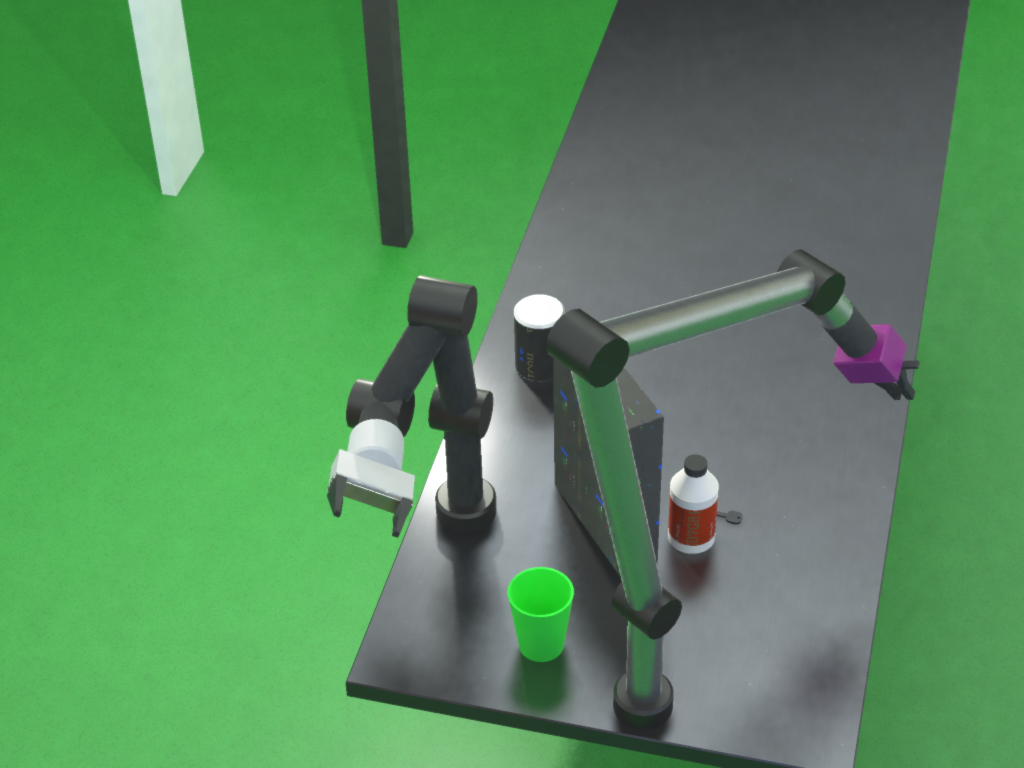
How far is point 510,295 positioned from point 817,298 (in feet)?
2.71

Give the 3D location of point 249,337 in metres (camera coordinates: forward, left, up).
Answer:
(3.917, 0.525, 0.093)

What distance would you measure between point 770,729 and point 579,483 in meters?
0.43

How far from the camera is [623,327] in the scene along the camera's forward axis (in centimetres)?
195.1

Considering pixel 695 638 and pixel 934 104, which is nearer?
pixel 695 638

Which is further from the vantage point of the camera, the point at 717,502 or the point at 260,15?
the point at 260,15

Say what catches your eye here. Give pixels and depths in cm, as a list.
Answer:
- can (534, 336): 279.5 cm
- bottle (693, 507): 254.3 cm

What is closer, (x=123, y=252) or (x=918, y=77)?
(x=918, y=77)

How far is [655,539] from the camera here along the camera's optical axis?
100.06 inches

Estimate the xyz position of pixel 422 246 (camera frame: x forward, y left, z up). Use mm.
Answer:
(4122, 188, 289)

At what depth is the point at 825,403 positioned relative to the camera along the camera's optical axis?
2812 millimetres

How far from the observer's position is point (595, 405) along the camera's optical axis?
1.97 meters

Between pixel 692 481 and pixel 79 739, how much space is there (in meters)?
1.23

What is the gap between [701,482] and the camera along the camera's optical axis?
2.53 m

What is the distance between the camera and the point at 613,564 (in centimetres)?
258.4

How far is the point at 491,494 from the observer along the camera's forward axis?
2.64 metres

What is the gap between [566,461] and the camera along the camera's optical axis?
2.63 m

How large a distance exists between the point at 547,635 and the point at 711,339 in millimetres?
671
